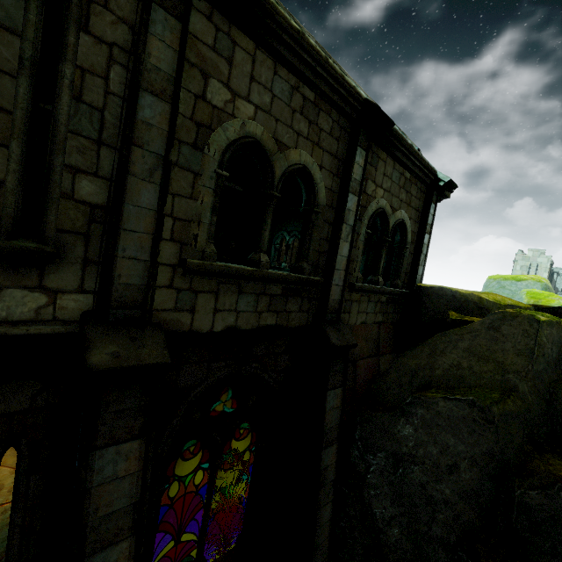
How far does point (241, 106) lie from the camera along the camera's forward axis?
3773mm

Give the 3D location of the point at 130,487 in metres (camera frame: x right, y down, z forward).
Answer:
(-1.68, 2.31, 3.14)

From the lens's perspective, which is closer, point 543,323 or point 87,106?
point 87,106

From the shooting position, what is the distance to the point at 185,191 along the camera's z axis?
11.3 ft

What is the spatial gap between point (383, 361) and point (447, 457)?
2.78m

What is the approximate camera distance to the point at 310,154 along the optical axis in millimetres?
4758

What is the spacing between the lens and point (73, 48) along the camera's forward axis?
8.69 ft

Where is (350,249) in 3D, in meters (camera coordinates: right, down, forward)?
(1.41, -0.63, 5.68)

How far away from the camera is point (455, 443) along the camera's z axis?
4.93 m

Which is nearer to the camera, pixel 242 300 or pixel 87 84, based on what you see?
pixel 87 84

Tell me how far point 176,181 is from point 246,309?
2042 mm

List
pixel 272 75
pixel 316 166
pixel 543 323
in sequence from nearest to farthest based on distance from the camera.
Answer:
pixel 272 75
pixel 316 166
pixel 543 323

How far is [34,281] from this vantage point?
107 inches

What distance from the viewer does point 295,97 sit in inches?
171

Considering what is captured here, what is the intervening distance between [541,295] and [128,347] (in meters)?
11.2

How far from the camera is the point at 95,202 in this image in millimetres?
2953

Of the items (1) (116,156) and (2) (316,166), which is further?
(2) (316,166)

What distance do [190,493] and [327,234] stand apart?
7.59 meters

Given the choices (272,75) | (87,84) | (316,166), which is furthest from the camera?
(316,166)

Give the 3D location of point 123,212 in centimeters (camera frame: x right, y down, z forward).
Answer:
(-171, -75, 305)

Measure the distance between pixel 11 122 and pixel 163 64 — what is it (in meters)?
1.59

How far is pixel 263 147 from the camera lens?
4.07 m

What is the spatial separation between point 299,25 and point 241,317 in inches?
232
